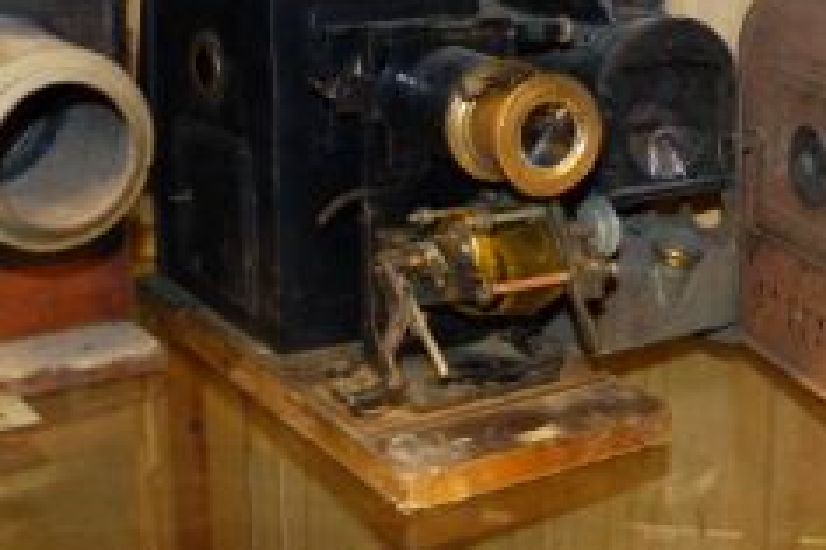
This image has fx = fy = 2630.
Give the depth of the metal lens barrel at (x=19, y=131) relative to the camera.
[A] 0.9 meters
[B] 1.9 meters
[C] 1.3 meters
[C] 1.3 meters
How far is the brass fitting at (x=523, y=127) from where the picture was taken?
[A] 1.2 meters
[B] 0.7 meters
[A] 1.2 meters
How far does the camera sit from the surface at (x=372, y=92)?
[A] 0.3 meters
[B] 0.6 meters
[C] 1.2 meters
[C] 1.2 meters
